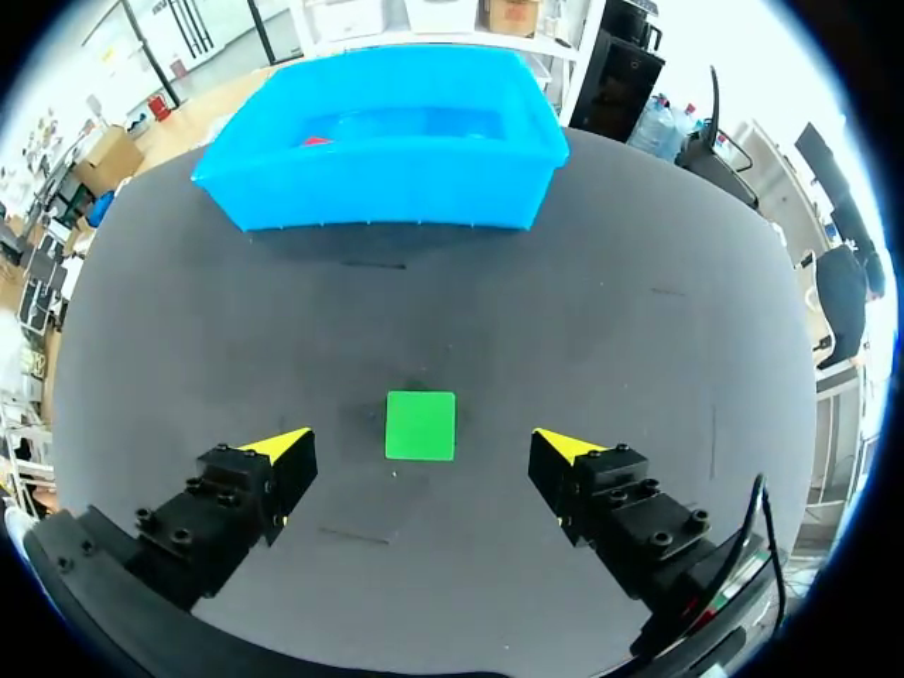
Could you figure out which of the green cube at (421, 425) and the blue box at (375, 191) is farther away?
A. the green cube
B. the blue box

B. the blue box

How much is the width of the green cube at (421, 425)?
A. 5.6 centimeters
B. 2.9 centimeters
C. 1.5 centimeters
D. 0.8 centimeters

B. 2.9 centimeters

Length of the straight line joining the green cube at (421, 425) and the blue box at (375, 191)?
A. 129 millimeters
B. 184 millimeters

A. 129 millimeters

